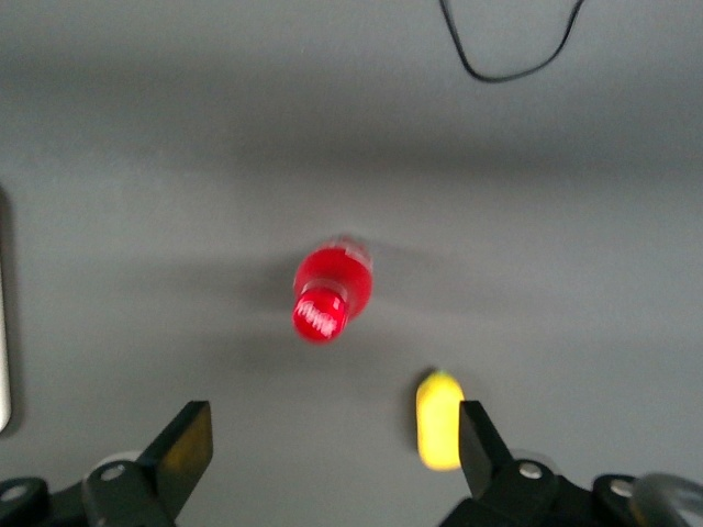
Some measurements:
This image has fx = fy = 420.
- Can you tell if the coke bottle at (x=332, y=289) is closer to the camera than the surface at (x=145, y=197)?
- yes
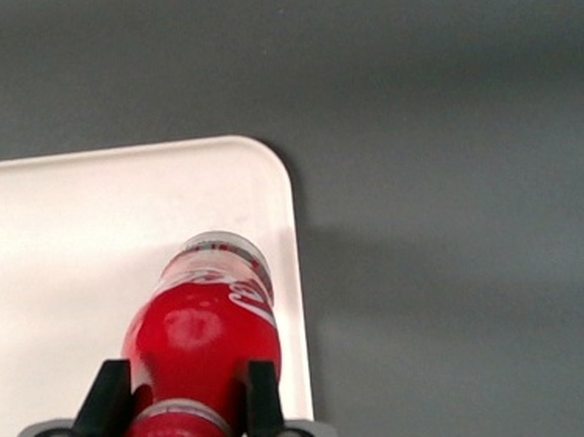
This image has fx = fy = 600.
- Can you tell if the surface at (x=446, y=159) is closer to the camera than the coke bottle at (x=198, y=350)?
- no
